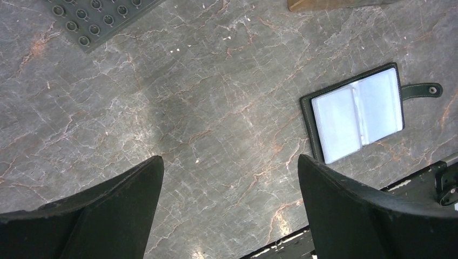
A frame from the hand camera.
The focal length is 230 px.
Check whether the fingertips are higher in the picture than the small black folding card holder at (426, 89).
No.
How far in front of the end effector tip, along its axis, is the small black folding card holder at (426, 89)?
17.2 cm.
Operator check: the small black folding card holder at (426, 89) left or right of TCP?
Right.
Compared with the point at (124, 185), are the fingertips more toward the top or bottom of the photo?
Top.
